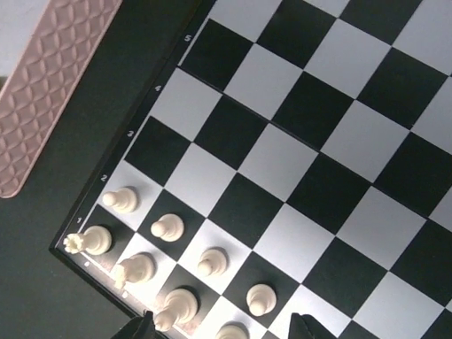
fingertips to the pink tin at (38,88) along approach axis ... 15 centimeters
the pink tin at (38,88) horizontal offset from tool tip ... left 11 centimeters
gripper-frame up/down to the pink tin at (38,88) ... up 5 centimeters
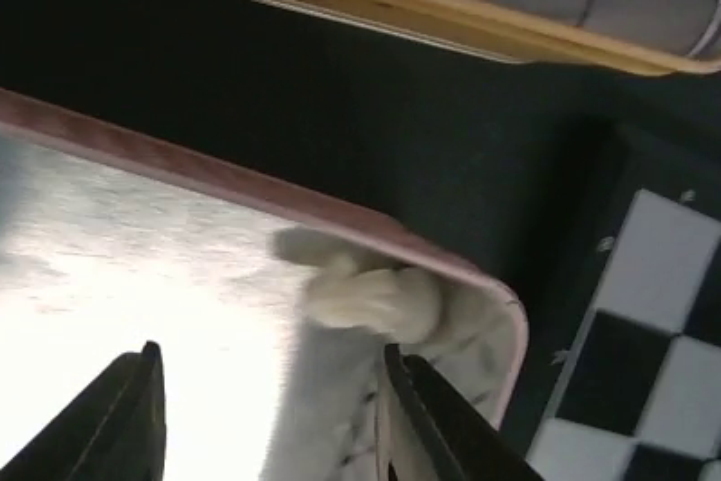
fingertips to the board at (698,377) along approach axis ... 8 centimeters
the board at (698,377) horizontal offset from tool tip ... right 12 centimeters
